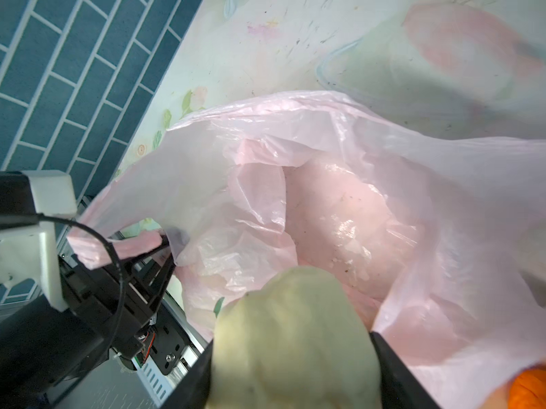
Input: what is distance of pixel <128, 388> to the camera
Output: around 429 mm
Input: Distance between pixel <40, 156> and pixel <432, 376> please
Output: around 699 mm
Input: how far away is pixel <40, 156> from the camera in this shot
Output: around 491 mm
